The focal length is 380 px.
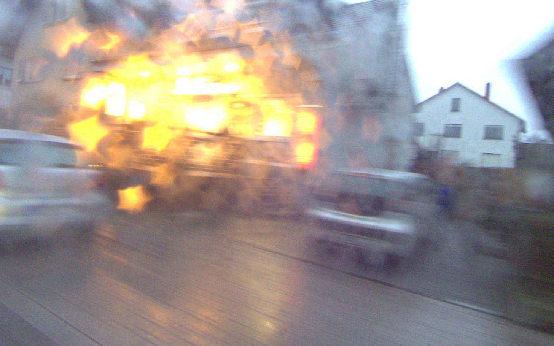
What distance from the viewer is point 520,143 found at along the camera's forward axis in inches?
1391

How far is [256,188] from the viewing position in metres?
9.51

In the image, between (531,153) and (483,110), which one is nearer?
(531,153)

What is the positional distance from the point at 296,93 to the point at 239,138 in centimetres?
231

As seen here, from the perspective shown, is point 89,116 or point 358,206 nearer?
point 358,206

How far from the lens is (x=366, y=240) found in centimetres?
560

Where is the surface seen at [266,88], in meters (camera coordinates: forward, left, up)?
(10.72, 0.28, 2.32)

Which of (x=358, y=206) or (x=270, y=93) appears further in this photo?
(x=270, y=93)

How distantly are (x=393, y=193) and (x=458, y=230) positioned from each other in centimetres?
497

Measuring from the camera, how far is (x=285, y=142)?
1023 cm

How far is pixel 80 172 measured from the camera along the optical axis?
536 cm

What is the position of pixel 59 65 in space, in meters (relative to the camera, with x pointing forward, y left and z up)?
(18.53, 10.20, 4.88)

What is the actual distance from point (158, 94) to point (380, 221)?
1054 centimetres

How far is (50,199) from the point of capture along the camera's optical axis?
497cm

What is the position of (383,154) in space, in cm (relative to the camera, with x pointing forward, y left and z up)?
(1355, -393, 63)

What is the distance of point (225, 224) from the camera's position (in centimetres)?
795

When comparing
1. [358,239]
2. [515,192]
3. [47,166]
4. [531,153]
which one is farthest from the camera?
[531,153]

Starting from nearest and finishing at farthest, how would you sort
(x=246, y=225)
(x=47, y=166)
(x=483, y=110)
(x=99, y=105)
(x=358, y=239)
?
(x=47, y=166)
(x=358, y=239)
(x=246, y=225)
(x=99, y=105)
(x=483, y=110)

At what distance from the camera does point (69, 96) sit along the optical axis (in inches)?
700

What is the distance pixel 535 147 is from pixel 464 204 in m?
33.2

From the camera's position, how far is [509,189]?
950cm

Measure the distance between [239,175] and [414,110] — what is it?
9.92 m

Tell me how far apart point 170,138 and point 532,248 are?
22.2 feet
